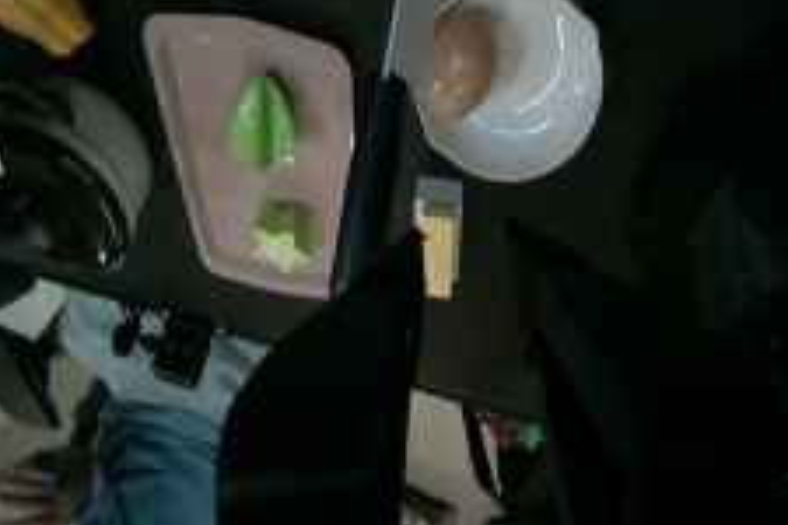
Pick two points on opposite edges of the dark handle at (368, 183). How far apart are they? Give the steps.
Real size ≈ 1.2 cm
Edges: (347, 180), (392, 188)
Size in pixels = √((392 - 347)² + (188 - 180)²) = 46 px
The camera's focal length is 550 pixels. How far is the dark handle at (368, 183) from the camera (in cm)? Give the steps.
Distance from the camera = focal length × real size / size in pixels = 550 × 1.2 / 46 = 14.3 cm
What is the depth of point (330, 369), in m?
0.09
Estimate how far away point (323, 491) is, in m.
0.07
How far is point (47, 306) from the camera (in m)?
0.93
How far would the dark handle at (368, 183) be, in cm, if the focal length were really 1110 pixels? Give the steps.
Distance from the camera = focal length × real size / size in pixels = 1110 × 1.2 / 46 = 29.0 cm
